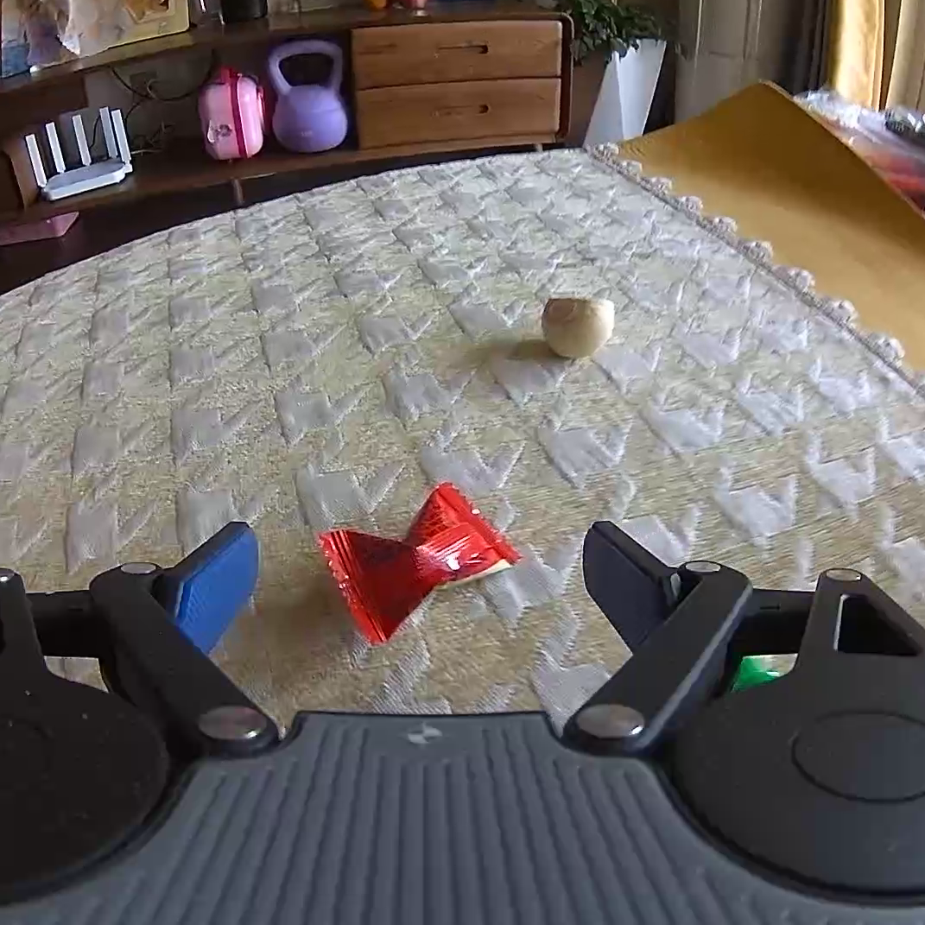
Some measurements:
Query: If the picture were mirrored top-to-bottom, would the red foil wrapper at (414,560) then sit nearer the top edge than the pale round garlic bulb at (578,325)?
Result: yes
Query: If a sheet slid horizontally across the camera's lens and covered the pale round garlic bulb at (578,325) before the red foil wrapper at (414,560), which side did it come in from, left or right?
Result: right
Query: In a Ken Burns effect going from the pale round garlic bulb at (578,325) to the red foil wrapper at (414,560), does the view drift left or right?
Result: left
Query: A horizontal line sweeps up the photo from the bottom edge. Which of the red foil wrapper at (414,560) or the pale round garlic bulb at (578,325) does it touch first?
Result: the red foil wrapper
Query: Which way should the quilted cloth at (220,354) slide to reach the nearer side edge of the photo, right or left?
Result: left
